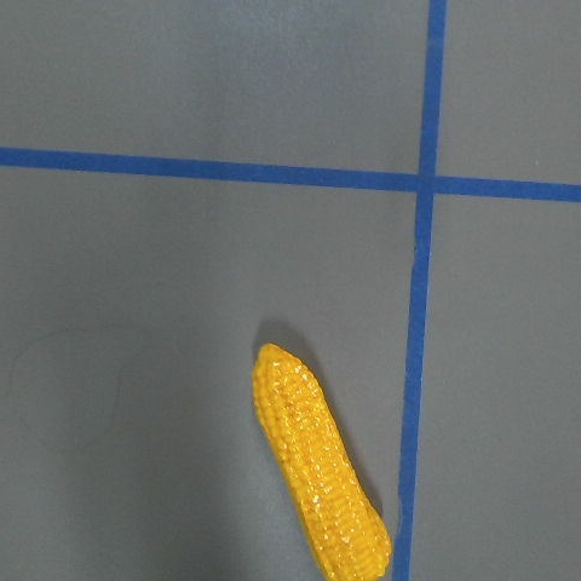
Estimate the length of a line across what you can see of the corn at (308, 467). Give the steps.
Actual size ≈ 3.6 cm
Opposite edges: (284, 478), (346, 452)
Size in the image = sqrt((346 - 284)^2 + (478 - 452)^2) = 67 px
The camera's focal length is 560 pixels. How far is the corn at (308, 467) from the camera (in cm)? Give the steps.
Depth = focal length * actual size / size in the image = 560 * 3.6 / 67 = 30.1 cm
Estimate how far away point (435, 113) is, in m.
0.32
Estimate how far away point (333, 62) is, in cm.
31.2
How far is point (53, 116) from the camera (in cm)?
30.6
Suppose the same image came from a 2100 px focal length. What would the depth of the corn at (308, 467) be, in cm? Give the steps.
Depth = focal length * actual size / size in the image = 2100 * 3.6 / 67 = 112.8 cm
